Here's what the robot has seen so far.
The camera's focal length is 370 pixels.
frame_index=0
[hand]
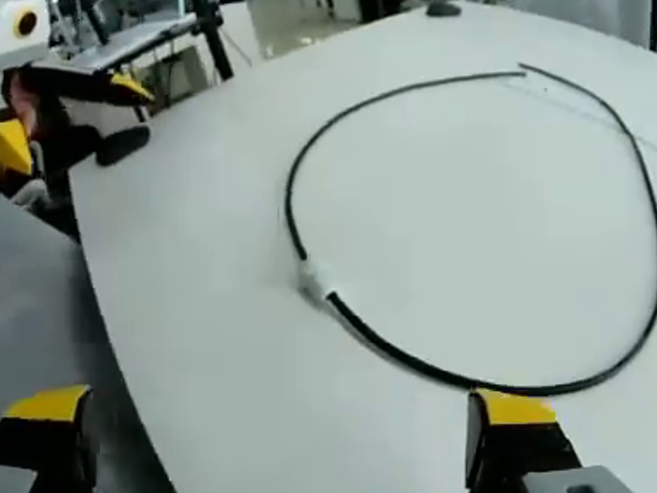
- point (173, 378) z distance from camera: 8.7 in
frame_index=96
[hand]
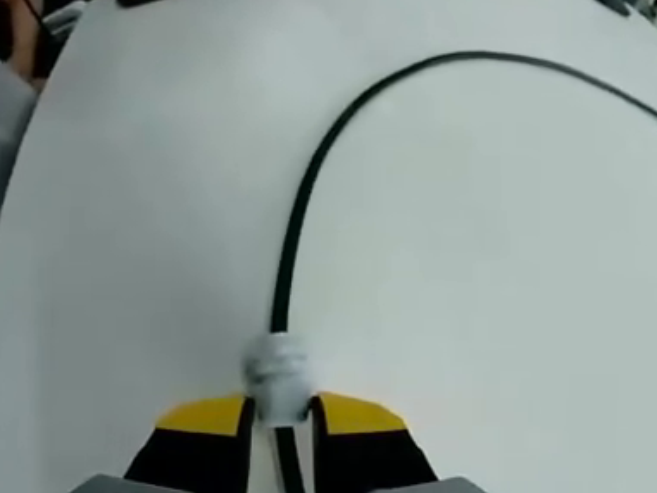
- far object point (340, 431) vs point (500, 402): point (500, 402)
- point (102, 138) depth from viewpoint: 7.6 in
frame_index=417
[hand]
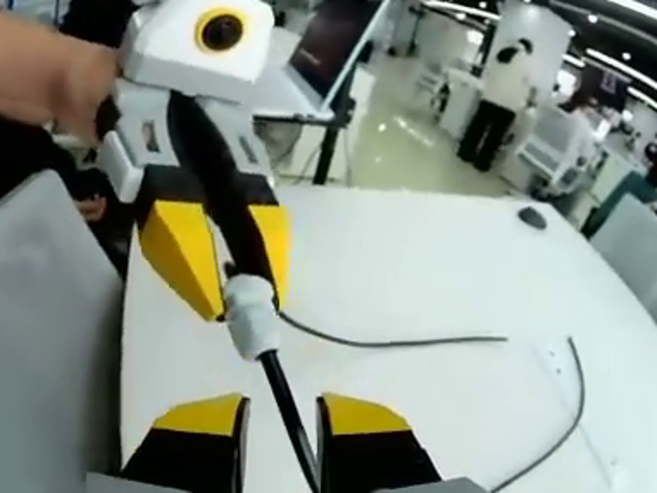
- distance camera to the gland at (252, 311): 5.3 in
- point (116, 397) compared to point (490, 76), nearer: point (116, 397)
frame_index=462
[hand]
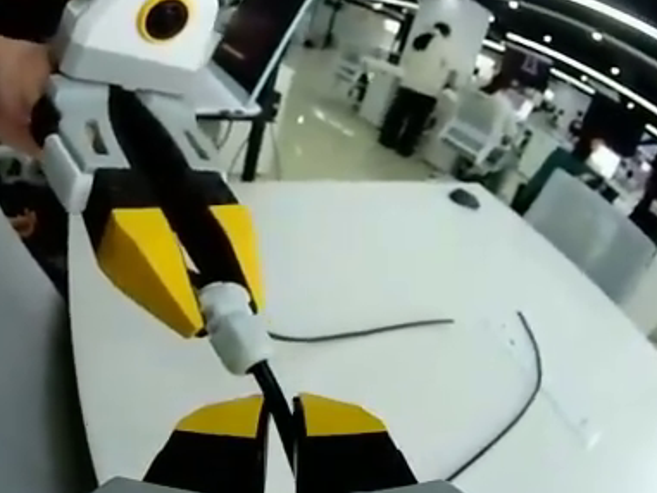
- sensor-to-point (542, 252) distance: 36.6 in
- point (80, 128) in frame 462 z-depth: 4.8 in
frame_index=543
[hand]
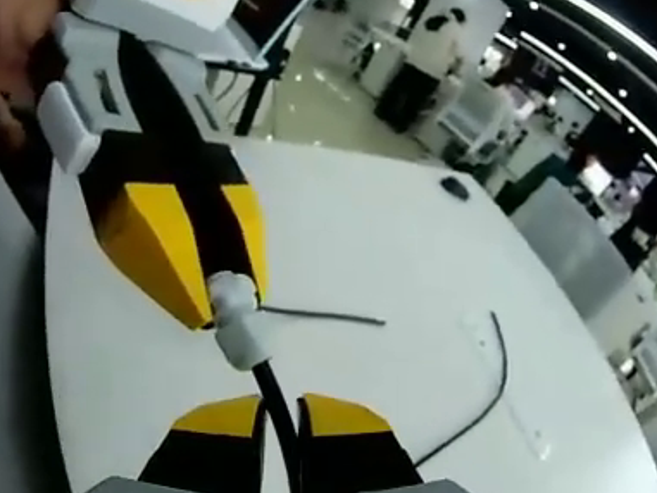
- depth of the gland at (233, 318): 4.3 in
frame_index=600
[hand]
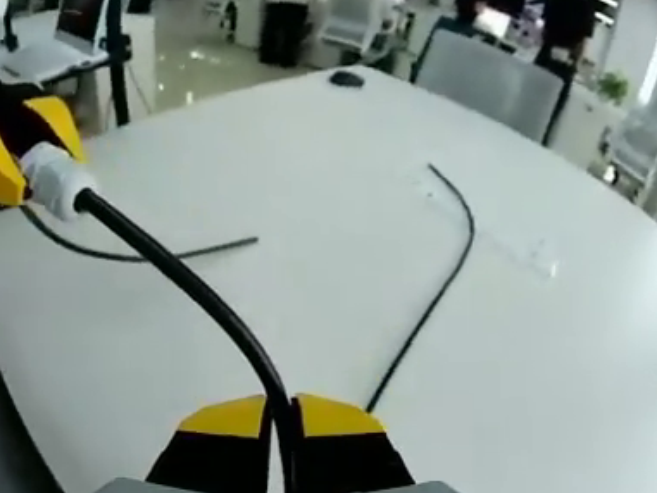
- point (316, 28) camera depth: 123.4 in
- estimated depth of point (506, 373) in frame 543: 21.7 in
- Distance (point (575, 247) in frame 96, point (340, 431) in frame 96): 6.6 in
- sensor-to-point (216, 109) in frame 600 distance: 27.1 in
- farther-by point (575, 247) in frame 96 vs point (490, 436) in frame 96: 1.9 in
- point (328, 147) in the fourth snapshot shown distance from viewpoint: 131.2 in
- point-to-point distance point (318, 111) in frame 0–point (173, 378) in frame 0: 15.0 in
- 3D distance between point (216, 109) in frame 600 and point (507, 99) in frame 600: 33.3 in
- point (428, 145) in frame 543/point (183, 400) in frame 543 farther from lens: point (428, 145) in frame 543
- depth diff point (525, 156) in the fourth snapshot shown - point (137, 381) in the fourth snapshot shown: 178.3 in
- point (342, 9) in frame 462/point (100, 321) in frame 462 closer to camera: point (100, 321) in frame 462
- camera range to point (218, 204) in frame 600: 18.3 in
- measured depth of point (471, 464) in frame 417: 13.4 in
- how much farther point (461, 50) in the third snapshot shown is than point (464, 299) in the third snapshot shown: 165.1 in
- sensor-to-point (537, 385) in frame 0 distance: 7.2 in
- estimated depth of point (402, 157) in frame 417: 127.8 in
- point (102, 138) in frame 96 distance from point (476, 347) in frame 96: 9.5 in
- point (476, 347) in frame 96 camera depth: 5.7 in
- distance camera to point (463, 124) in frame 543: 113.7 in
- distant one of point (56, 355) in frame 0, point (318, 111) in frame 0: point (318, 111) in frame 0
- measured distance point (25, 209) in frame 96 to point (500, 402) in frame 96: 10.7 in
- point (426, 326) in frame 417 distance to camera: 19.6 in
